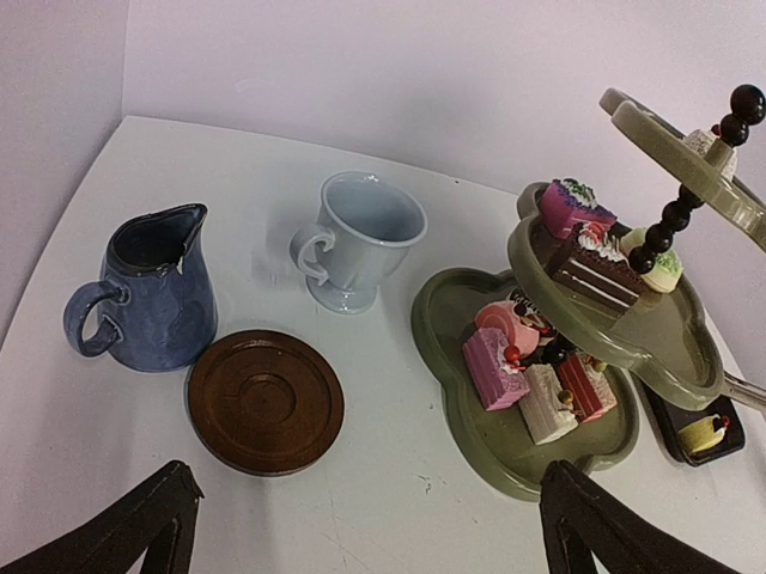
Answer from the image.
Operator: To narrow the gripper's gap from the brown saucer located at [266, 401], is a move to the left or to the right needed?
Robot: left
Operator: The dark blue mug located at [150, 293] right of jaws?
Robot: no
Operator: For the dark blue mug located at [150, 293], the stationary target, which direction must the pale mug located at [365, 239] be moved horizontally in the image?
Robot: left
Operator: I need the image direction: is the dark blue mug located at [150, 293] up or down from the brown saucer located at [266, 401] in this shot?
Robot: up
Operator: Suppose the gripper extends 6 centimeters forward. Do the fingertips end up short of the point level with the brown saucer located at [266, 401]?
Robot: yes
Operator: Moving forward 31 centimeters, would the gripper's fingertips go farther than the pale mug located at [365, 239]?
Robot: yes
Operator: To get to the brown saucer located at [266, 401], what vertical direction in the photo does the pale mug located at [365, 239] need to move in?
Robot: down
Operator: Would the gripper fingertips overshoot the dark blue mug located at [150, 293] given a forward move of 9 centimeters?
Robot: no
